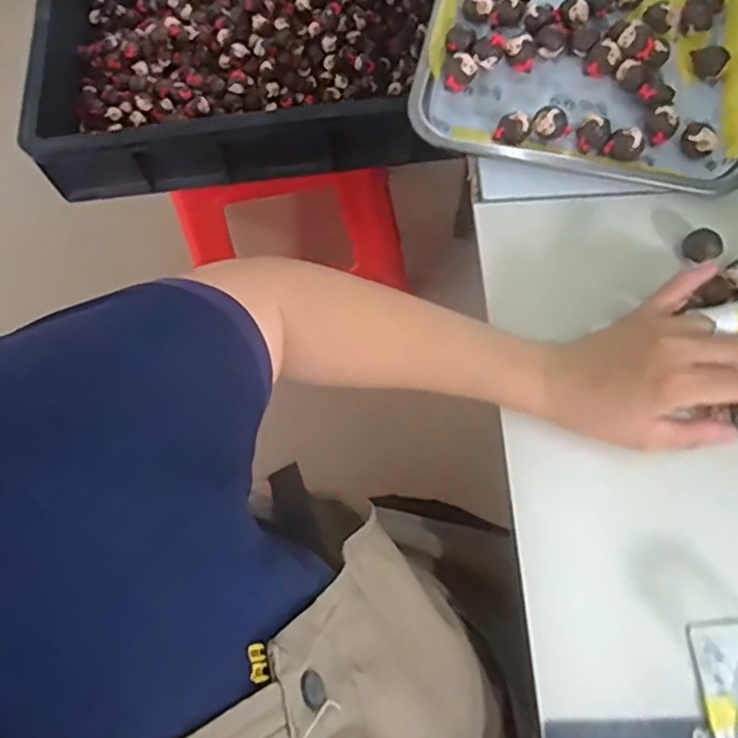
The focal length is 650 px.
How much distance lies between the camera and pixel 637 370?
38.3cm

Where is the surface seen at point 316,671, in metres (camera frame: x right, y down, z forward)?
(-0.020, 0.113, 0.260)

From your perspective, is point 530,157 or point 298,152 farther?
point 298,152

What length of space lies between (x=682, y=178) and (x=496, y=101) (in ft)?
0.512

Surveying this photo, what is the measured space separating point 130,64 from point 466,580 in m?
0.748

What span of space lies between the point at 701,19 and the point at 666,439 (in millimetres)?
362

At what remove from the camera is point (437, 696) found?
1.142 ft

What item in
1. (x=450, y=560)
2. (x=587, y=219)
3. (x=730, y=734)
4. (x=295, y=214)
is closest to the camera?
(x=730, y=734)

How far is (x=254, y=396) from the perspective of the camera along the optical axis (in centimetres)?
32.0

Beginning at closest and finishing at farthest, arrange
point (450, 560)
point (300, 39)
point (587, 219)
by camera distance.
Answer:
point (587, 219), point (450, 560), point (300, 39)

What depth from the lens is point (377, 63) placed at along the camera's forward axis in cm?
83.3

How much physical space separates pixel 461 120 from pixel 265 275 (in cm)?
23.7

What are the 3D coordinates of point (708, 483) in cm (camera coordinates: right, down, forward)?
(22.0, 7.2, 44.1)

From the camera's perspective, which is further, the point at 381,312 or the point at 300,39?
the point at 300,39

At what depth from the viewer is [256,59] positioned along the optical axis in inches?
32.66

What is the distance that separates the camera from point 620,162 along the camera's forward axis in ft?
1.641

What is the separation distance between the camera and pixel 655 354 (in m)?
0.385

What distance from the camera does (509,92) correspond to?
522mm

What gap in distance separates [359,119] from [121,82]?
327 millimetres

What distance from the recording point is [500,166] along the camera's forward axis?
1.673ft

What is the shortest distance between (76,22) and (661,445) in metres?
0.978

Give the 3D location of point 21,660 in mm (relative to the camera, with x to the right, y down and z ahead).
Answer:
(-87, 72, 169)

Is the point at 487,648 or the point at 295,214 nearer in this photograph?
the point at 487,648
